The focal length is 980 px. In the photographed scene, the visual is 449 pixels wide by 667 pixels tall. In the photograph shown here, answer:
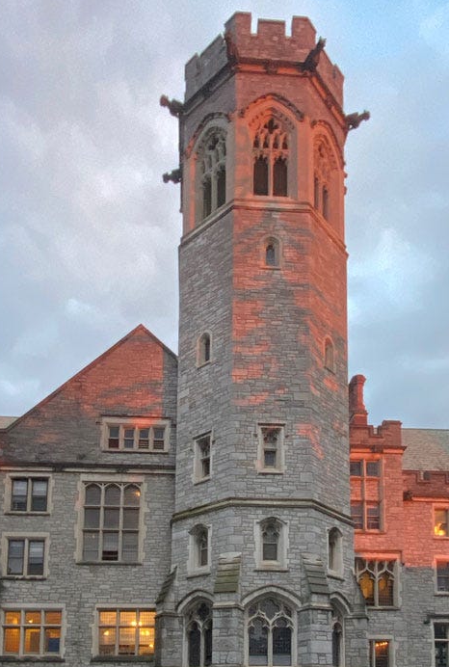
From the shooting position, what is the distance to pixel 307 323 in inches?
1212

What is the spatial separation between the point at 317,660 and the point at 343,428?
7908 millimetres

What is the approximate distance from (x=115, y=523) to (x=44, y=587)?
295cm

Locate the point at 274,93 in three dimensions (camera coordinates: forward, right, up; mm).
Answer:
(33380, 1691, 8159)

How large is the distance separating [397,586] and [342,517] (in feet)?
17.4

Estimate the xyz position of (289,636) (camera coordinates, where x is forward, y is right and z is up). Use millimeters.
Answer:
(27070, 1792, -8348)

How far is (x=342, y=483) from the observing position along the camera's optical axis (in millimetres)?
30724

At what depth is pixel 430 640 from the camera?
3380cm

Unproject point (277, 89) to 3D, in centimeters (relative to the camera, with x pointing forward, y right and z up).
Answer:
(3347, 179, 835)

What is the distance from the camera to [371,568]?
33.9 metres

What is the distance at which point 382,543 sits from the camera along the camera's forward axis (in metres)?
34.1

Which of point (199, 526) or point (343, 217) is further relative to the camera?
point (343, 217)

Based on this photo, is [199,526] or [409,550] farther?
[409,550]

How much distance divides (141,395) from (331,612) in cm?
1008

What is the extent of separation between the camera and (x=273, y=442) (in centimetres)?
2935

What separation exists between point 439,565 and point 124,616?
11608mm

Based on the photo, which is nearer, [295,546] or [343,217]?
[295,546]

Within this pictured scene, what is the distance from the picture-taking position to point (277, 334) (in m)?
30.5

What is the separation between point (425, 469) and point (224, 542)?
44.5 feet

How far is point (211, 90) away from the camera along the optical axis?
3464 centimetres

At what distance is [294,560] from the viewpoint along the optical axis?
27.7 metres
